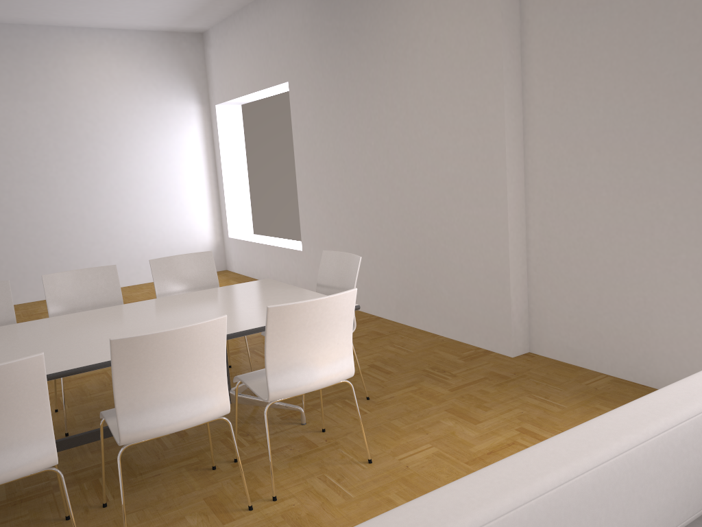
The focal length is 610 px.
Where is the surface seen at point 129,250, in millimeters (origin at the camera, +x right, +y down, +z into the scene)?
(-3109, -9, 8546)

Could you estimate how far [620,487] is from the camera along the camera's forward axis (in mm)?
1340

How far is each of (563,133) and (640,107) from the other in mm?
560

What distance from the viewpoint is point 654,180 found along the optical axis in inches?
142

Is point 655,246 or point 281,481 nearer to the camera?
point 281,481

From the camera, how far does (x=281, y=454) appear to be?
3.27 metres

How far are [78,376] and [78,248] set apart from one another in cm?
384

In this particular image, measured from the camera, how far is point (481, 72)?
14.4ft

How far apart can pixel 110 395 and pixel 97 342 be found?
1474 millimetres

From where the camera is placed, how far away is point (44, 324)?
3.52 metres

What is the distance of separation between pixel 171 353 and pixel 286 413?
4.96 ft

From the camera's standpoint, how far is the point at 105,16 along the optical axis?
7.55 meters

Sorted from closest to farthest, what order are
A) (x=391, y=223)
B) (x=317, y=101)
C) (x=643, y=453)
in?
1. (x=643, y=453)
2. (x=391, y=223)
3. (x=317, y=101)

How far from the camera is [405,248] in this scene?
5.44 meters

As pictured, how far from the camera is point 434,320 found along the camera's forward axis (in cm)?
524

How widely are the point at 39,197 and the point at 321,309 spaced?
6476mm

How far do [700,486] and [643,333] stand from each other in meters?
2.50

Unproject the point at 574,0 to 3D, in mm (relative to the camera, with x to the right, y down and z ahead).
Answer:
(1424, -1597, 3879)

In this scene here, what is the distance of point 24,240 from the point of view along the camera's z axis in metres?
7.82

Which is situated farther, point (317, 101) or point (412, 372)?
point (317, 101)

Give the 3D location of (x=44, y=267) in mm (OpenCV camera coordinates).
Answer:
(-4019, 226, 7980)

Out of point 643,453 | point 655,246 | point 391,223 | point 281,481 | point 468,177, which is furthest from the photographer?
point 391,223

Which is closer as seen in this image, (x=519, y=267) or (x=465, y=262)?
(x=519, y=267)
